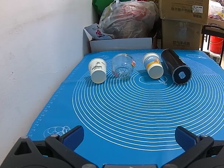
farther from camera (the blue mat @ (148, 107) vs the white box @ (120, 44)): the white box
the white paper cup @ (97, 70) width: 6 centimeters
